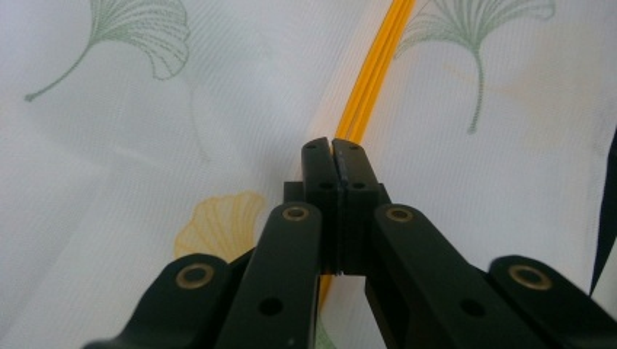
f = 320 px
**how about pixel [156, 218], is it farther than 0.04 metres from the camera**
Yes.

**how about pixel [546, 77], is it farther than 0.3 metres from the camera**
No.

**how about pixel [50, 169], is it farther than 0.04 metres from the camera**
Yes.

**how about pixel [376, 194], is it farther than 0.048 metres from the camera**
Yes.

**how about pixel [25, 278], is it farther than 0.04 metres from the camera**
Yes.

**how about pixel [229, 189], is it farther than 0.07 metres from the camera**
Yes.

